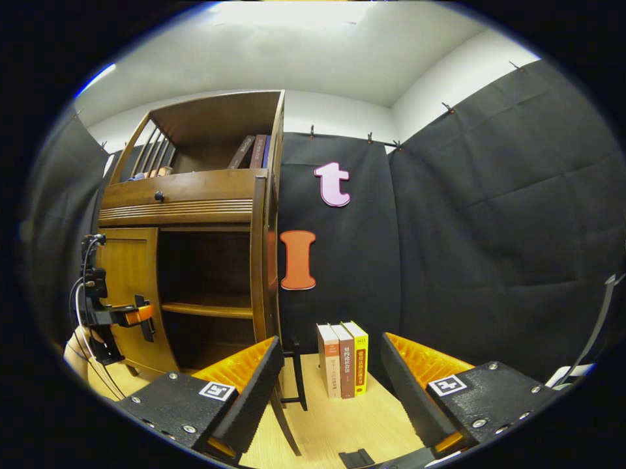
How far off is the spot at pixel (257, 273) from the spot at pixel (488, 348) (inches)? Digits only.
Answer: 29.9
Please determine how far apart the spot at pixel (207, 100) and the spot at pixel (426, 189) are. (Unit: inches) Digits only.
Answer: 41.2
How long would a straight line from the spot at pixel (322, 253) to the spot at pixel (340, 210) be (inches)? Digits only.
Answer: 9.0
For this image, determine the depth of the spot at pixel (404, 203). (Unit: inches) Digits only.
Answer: 37.3
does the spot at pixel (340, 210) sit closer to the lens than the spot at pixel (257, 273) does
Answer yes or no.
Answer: No.
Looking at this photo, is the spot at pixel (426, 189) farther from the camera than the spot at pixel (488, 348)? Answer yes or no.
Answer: Yes.
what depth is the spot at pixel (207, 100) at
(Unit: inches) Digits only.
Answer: 22.4
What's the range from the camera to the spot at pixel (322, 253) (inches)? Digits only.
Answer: 32.0
